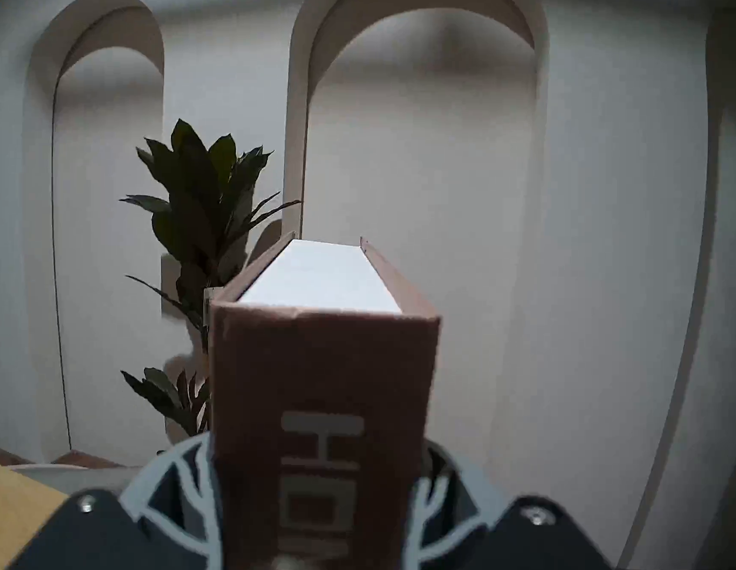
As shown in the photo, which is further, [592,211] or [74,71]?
[74,71]

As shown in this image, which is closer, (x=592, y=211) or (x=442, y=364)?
(x=592, y=211)

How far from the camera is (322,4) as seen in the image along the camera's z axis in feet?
4.553

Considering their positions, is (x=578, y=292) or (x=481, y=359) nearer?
(x=578, y=292)

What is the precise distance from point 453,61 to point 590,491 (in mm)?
1499

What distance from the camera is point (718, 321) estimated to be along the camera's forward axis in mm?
1354

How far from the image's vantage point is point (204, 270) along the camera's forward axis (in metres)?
1.316

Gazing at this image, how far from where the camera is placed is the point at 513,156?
1.420m

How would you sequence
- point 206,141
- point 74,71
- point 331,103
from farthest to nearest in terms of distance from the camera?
1. point 74,71
2. point 331,103
3. point 206,141

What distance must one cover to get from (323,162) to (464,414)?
1.069m

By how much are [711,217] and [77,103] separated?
257.1 cm

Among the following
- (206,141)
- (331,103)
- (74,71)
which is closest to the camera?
(206,141)

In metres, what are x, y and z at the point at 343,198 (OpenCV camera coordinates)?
(-0.086, -0.321, 1.542)

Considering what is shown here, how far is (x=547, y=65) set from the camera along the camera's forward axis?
1216 millimetres

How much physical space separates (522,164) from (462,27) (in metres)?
0.510

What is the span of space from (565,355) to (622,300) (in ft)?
0.751

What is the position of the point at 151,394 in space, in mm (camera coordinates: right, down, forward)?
(-713, 363, 1271)

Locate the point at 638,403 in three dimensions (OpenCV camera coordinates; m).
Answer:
(0.841, 0.356, 1.246)

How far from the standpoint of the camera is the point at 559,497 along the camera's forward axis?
132.0 centimetres

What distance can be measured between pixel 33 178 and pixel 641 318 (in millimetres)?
2435

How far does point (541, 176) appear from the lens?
1.269 metres

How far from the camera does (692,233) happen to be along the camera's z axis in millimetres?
1174

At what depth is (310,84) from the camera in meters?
1.517
